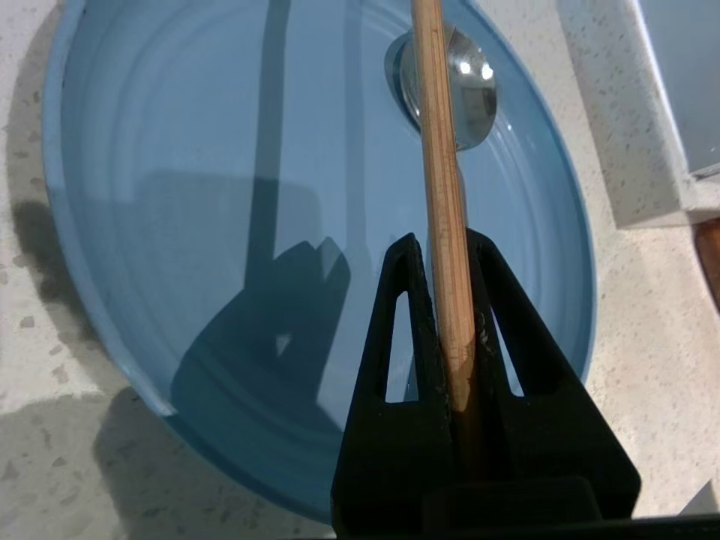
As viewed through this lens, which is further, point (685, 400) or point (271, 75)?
point (685, 400)

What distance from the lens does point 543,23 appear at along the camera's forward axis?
293 millimetres

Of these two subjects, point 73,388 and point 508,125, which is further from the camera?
point 508,125

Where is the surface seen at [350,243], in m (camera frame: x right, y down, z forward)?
(-0.003, -0.009, 0.168)

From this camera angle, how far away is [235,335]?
0.136 m

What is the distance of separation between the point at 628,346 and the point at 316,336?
0.654 ft

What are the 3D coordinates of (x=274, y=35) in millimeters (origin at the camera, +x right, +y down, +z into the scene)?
(-28, -79, 168)

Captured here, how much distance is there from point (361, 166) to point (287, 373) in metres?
0.080

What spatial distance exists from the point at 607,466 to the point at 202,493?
0.104 metres

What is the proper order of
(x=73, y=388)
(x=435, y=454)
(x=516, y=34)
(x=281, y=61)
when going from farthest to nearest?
(x=516, y=34) > (x=281, y=61) > (x=73, y=388) > (x=435, y=454)

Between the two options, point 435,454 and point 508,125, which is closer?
point 435,454

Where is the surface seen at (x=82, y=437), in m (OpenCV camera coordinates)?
(-0.065, 0.040, 0.121)

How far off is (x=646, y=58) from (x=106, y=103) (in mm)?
284

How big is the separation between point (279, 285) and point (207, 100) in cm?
5.9

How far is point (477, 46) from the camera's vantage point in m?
0.208

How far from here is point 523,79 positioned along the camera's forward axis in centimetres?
21.1

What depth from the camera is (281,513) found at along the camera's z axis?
0.140 metres

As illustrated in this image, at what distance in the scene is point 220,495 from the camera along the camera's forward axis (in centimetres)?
13.3

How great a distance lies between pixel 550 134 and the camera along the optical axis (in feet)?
0.707

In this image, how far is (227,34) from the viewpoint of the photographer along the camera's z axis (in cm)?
15.8

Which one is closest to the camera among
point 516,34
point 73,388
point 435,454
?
point 435,454

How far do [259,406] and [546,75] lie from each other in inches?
9.91

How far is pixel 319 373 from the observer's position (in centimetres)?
14.8
